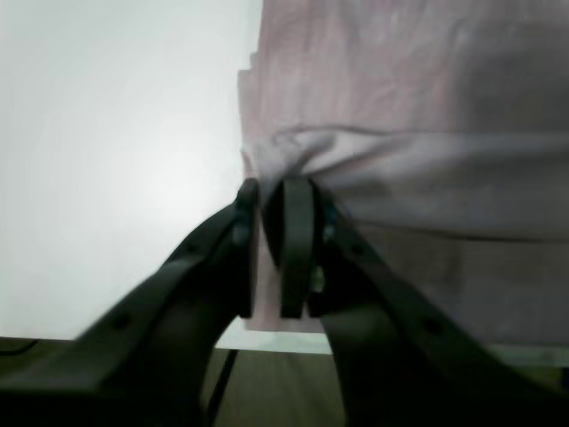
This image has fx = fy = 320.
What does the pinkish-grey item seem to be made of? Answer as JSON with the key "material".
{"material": "fabric"}

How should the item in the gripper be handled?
Pinch it firmly by its edge and move it slowly so the folds don't slip.

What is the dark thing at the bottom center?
The gripper's fingers

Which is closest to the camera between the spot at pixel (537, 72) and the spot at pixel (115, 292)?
spot at pixel (537, 72)

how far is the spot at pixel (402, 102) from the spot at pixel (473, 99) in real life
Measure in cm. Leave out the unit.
3.5

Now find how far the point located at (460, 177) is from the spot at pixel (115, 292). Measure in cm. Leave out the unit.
19.0

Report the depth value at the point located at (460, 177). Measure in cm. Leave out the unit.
14.1

